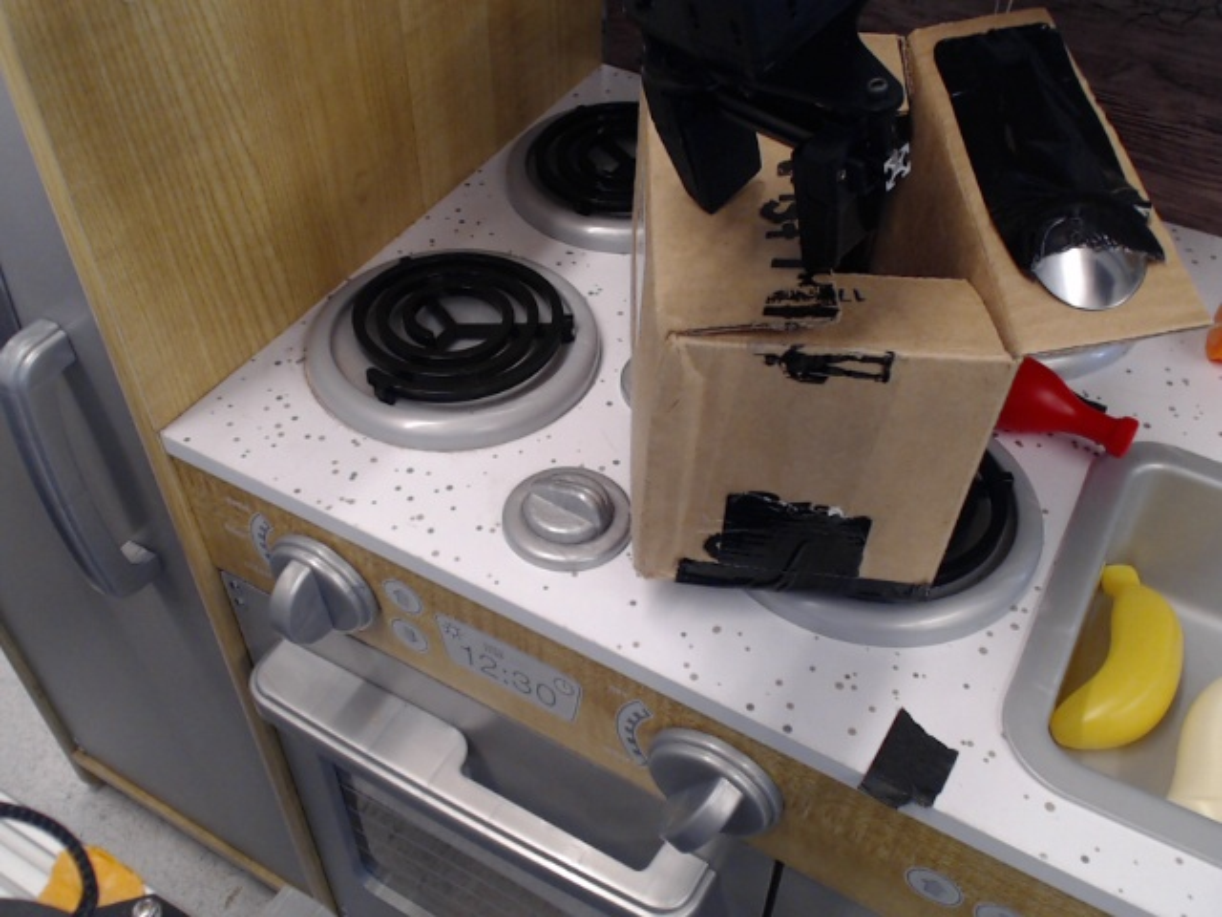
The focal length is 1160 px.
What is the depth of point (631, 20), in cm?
35.7
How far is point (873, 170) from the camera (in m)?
0.32
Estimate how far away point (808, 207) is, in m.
0.34
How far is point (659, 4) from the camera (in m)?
0.36
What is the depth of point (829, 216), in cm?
33.4
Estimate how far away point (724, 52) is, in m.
0.32
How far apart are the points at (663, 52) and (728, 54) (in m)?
0.04
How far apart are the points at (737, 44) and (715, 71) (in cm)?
1.6
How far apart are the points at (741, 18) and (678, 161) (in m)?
0.08
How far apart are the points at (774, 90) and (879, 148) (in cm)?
3.3
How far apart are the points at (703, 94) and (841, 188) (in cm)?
6.1
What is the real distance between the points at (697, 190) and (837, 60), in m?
0.08
